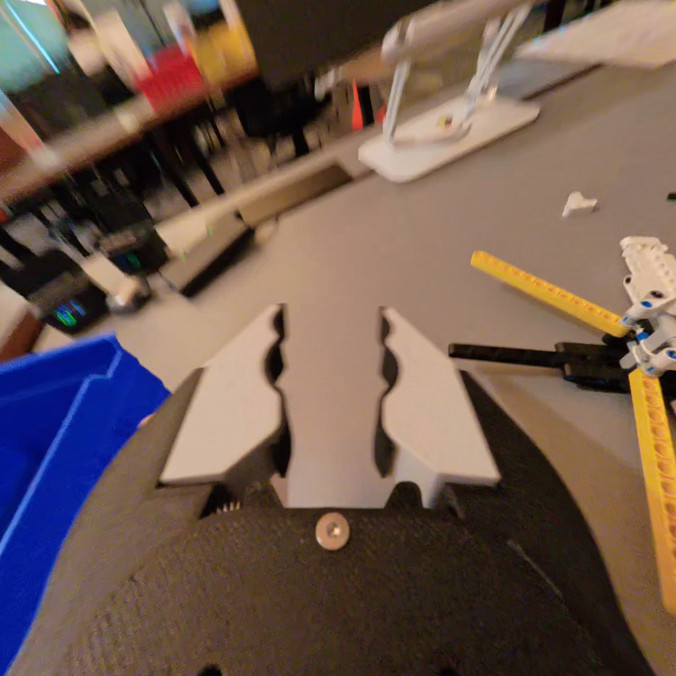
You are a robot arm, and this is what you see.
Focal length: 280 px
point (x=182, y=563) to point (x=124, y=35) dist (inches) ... 174
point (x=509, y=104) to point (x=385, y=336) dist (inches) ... 21
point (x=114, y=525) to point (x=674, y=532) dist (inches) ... 7
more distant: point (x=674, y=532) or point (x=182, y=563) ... point (x=674, y=532)
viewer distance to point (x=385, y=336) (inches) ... 5
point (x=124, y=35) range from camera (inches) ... 106
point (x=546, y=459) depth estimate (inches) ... 3
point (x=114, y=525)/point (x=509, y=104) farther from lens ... point (x=509, y=104)
